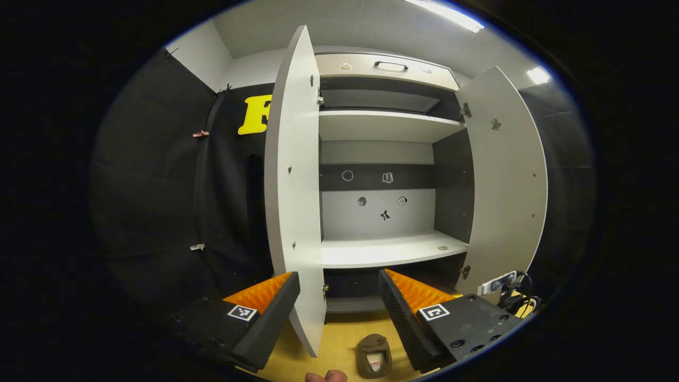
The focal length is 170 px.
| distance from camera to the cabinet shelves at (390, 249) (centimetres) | 49.5 |
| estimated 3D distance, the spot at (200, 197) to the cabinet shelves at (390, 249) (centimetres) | 98.5 |
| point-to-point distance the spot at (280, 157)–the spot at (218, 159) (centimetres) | 90.8 |
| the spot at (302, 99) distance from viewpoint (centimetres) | 23.2 |
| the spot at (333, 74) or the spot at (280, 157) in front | spot at (280, 157) |
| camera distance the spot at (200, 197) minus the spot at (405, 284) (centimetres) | 61.0 |
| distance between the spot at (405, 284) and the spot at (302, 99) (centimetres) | 30.5 |
